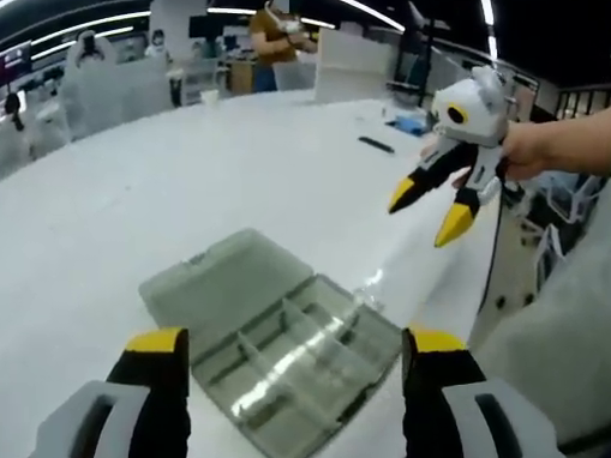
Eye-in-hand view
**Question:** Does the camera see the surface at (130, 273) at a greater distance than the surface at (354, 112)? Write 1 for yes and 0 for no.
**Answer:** 0

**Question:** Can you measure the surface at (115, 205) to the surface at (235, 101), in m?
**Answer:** approx. 0.833 m

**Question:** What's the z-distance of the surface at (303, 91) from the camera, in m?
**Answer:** approx. 1.336 m

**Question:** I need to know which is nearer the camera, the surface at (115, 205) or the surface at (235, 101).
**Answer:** the surface at (115, 205)

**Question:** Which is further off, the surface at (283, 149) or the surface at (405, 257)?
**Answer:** the surface at (283, 149)

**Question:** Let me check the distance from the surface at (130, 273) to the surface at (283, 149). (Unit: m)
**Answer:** approx. 0.459 m

